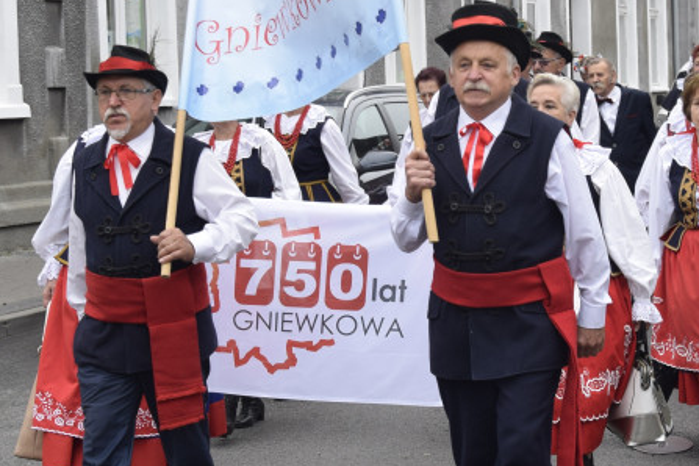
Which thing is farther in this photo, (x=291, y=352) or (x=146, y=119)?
(x=291, y=352)

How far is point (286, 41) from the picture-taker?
214 inches

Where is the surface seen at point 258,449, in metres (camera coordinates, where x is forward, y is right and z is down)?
(7.63, -0.42, 1.00)

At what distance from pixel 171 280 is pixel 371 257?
212 cm

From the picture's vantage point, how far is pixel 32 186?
15.6 m

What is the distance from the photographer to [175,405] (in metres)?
5.49

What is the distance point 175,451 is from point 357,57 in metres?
1.50

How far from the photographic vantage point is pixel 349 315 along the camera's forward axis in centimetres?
738

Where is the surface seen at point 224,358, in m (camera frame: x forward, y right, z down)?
(7.44, -0.56, 0.57)

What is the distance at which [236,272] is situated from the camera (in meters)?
7.59

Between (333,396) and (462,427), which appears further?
(333,396)

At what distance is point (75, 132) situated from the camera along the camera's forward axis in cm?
1648

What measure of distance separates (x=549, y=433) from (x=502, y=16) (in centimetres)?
128

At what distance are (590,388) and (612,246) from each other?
2.27 feet

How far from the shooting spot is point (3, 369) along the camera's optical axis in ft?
32.3

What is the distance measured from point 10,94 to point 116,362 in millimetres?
10493

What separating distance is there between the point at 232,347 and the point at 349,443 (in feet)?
2.43

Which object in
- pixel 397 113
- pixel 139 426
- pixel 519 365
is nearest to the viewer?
pixel 519 365

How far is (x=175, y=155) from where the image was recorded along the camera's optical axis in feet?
17.5

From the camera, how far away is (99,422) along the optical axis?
17.8 feet

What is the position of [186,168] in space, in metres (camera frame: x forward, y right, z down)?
(5.53, -0.55, -0.22)

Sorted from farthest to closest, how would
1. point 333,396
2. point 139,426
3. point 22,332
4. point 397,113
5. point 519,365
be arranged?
point 397,113
point 22,332
point 333,396
point 139,426
point 519,365
